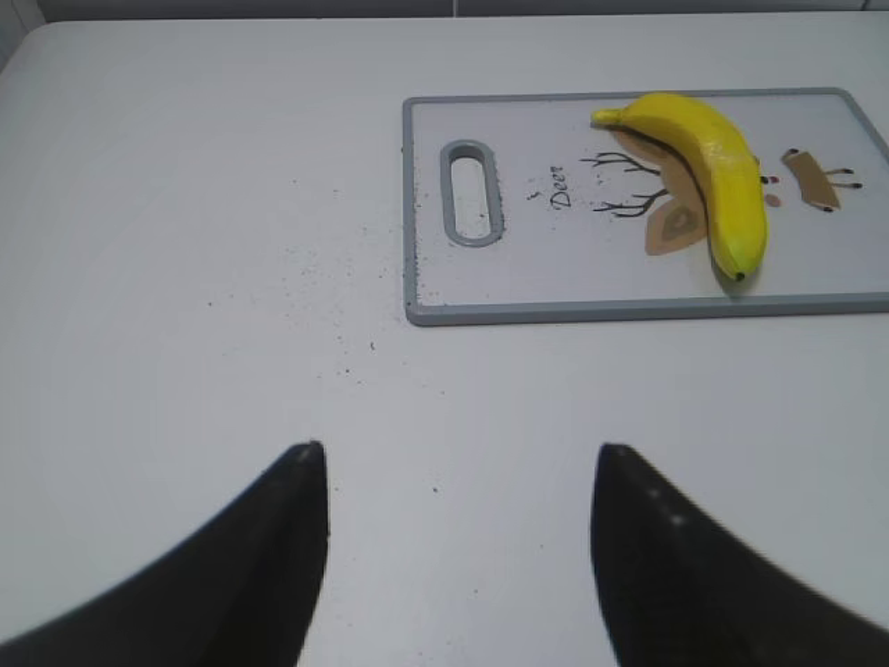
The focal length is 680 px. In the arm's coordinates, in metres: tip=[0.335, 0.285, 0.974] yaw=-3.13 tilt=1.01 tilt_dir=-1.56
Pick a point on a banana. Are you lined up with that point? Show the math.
Banana: pixel (677, 121)
Where the gripper would land if it went straight down: below the image
Error right in the image ≈ 0.157 m
Error up in the image ≈ 0.358 m
Image right, in the arm's axes = (cos(yaw), sin(yaw)) = (cos(-3.13), sin(-3.13)) = (-1.000, -0.012)
Image up, in the arm's axes = (-sin(yaw), cos(yaw)) = (0.012, -1.000)
Move = error right × image right + error up × image up = 0.157 × (-1.000, -0.012) + 0.358 × (0.012, -1.000) = (-0.153, -0.360) m
Target = tip + move = (0.335, 0.285) + (-0.153, -0.360) = (0.182, -0.075) m
Length of the move = √((-0.153)² + (-0.360)²) = 0.391 m
Lined up (within 0.02 m)? 0.391 ≥ 0.02, so no
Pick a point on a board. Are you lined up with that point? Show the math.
Board: pixel (578, 225)
Where the gripper would land if it went straight down: below the image
Error right in the image ≈ 0.084 m
Error up in the image ≈ 0.283 m
Image right, in the arm's axes = (cos(yaw), sin(yaw)) = (cos(-3.13), sin(-3.13)) = (-1.000, -0.012)
Image up, in the arm's axes = (-sin(yaw), cos(yaw)) = (0.012, -1.000)
Move = error right × image right + error up × image up = 0.084 × (-1.000, -0.012) + 0.283 × (0.012, -1.000) = (-0.081, -0.284) m
Target = tip + move = (0.335, 0.285) + (-0.081, -0.284) = (0.254, 0.001) m
Length of the move = √((-0.081)² + (-0.284)²) = 0.295 m
Lined up (within 0.02 m)? 0.295 ≥ 0.02, so no
